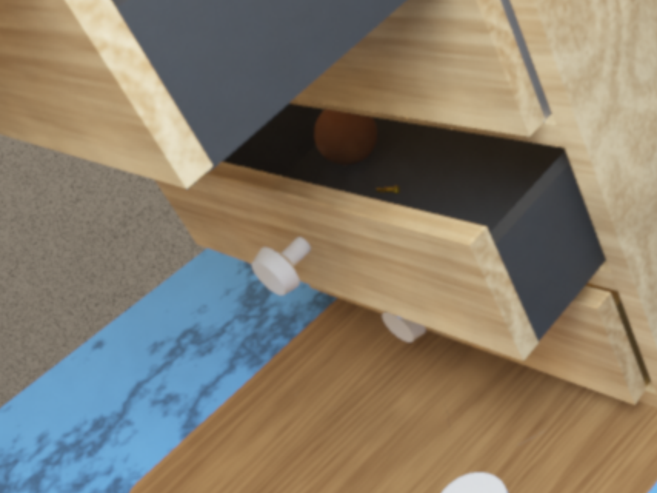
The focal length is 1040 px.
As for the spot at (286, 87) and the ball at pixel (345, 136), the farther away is the ball at pixel (345, 136).
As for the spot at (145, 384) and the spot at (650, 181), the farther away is the spot at (145, 384).
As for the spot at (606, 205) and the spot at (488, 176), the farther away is the spot at (488, 176).
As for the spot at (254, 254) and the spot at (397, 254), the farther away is the spot at (254, 254).
